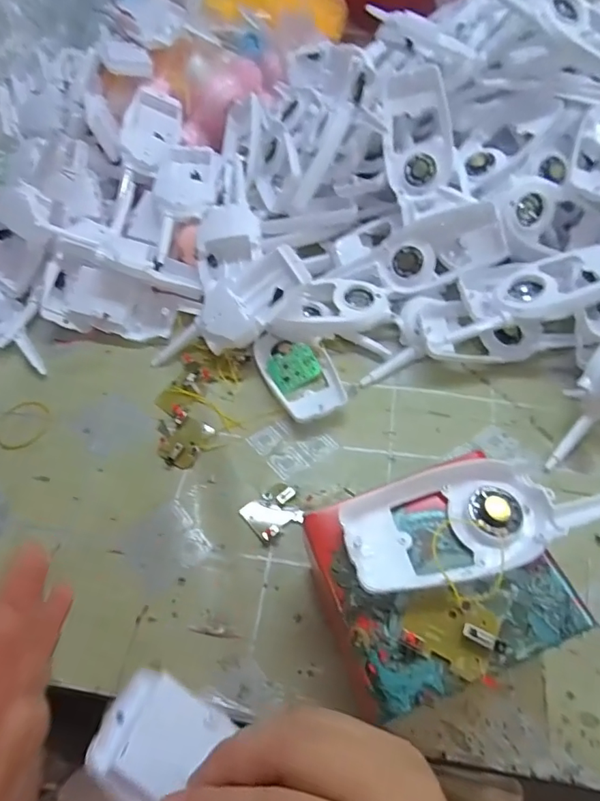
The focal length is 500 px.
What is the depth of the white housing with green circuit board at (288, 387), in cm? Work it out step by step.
Endpoints: (268, 333), (311, 421)
True size ≈ 8.7 cm
Size in pixels = √((311 − 268)² + (421 − 333)²) = 98 px
Distance from the camera = focal length × true size / size in pixels = 500 × 8.7 / 98 = 44.4 cm
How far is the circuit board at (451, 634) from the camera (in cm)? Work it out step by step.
Endpoints: (407, 602), (492, 656)
True size ≈ 4.9 cm
Size in pixels = √((492 − 407)² + (656 − 602)²) = 101 px
Distance from the camera = focal length × true size / size in pixels = 500 × 4.9 / 101 = 24.3 cm
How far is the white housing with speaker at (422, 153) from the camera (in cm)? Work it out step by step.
Endpoints: (418, 66), (417, 216)
True size ≈ 13.7 cm
Size in pixels = √((418 − 417)² + (216 − 66)²) = 150 px
Distance from the camera = focal length × true size / size in pixels = 500 × 13.7 / 150 = 45.7 cm
